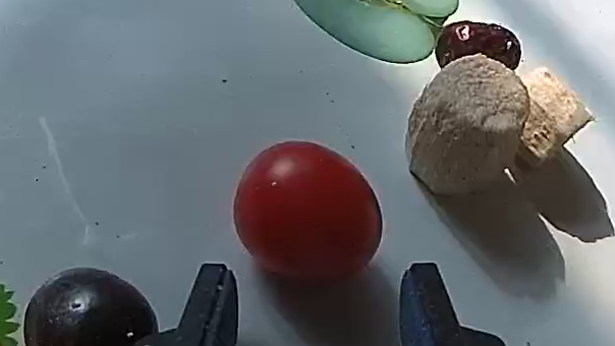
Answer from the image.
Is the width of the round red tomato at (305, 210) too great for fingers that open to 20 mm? Yes
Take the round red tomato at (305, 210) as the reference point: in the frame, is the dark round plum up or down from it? Down
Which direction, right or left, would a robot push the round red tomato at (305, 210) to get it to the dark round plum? Left
